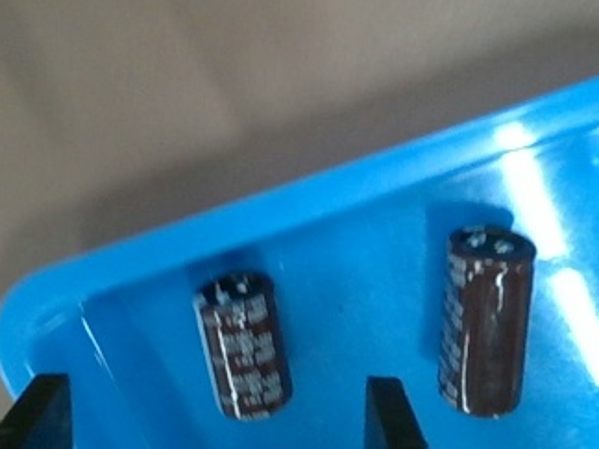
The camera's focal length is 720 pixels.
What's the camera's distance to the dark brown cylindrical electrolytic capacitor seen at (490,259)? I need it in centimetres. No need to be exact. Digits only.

23

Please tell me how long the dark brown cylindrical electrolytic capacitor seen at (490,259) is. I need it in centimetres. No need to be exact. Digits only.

7

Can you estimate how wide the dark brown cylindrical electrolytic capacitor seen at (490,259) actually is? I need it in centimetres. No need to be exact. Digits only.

3

